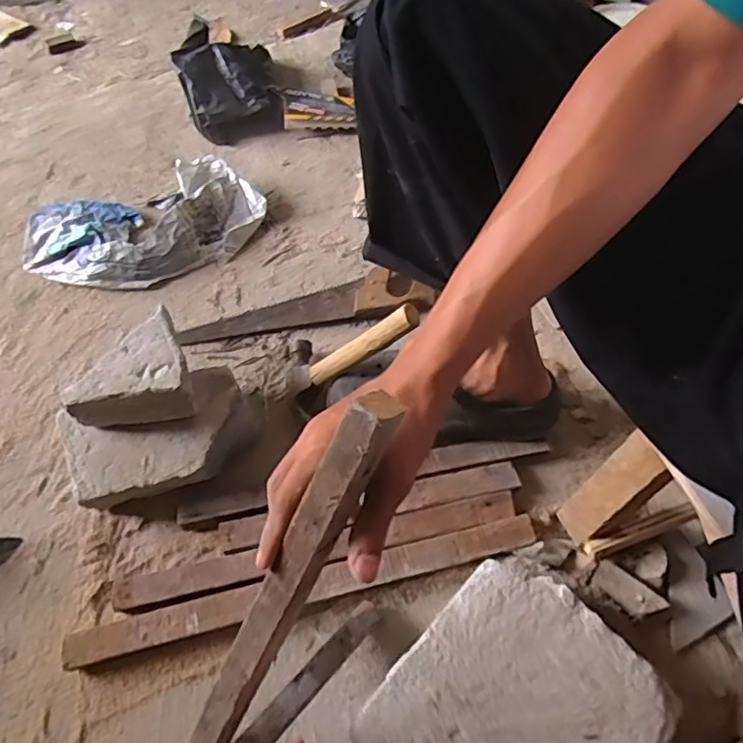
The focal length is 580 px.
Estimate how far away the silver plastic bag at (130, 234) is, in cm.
91.1
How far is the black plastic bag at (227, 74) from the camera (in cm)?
107.3
